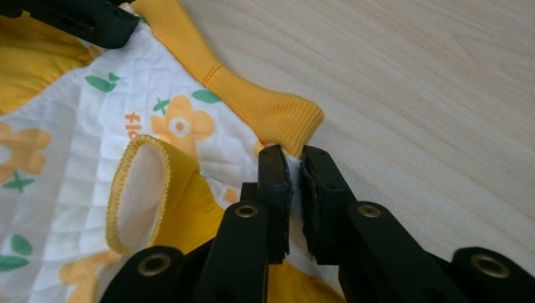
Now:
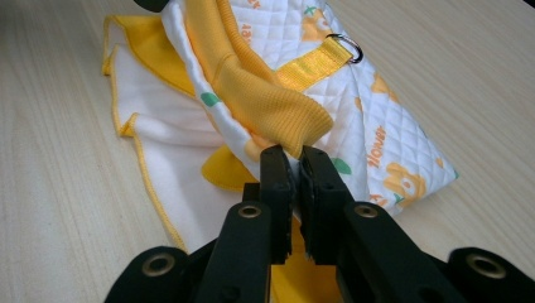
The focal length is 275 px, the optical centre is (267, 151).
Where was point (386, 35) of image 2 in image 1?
[226, 15]
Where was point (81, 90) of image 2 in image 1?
out of view
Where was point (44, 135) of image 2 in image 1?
out of view
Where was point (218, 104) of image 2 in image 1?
moved
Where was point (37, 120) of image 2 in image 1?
out of view
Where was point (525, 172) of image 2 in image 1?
[479, 204]
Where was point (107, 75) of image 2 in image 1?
out of view
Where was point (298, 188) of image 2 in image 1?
on the gripper
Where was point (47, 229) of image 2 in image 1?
out of view
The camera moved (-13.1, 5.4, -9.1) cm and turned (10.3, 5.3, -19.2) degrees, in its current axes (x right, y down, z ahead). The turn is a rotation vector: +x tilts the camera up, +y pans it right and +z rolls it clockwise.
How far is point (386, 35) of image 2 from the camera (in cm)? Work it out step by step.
Match in image 1: (226, 15)
Lens distortion: small
With the camera's turn undone = (226, 15) rotated by (-10.3, -5.3, 19.2) degrees = (241, 61)
Disparity in x = 241 - 386 = -145 px
Pixels from centre = 241 - 267 = -26 px
Depth = (focal length × move right - pixels from centre × move ahead) / disparity = (275 × (-13.1) - (-26) × (-9.1)) / (-145) = (-3602.5 - 236.6) / (-145) = -3839.1 / (-145) = 26.5 cm
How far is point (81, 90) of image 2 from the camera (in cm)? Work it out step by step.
Match in image 1: out of view, so can't triangulate
Depth ≈ 18.1 cm
